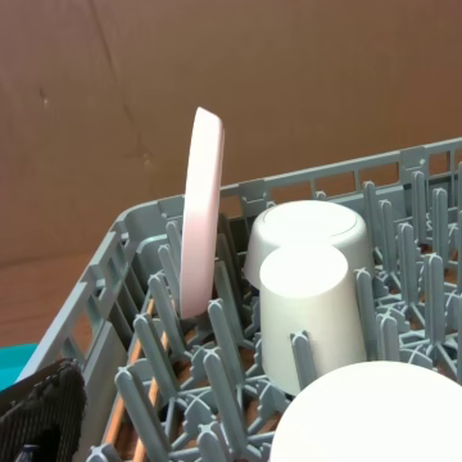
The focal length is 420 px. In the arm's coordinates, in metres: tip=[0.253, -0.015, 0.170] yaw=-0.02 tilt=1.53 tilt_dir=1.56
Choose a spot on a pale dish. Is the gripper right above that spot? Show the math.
Pale dish: pixel (375, 417)
Going straight down, the gripper lands: below the picture
Offset right in the picture ≈ 0.026 m
Offset up in the picture ≈ 0.057 m
Picture right, in the arm's axes = (cos(yaw), sin(yaw)) = (cos(-0.02), sin(-0.02)) = (1.000, -0.020)
Picture up, in the arm's axes = (-sin(yaw), cos(yaw)) = (0.020, 1.000)
Move = offset right * picture right + offset up * picture up = 0.026 * (1.000, -0.020) + 0.057 * (0.020, 1.000) = (0.027, 0.056) m
New position = tip + move = (0.253, -0.015) + (0.027, 0.056) = (0.280, 0.041) m
Distance to move = sqrt(0.027^2 + 0.056^2) = 0.062 m
Lined up (within 0.02 m)? 0.062 >= 0.02, so no
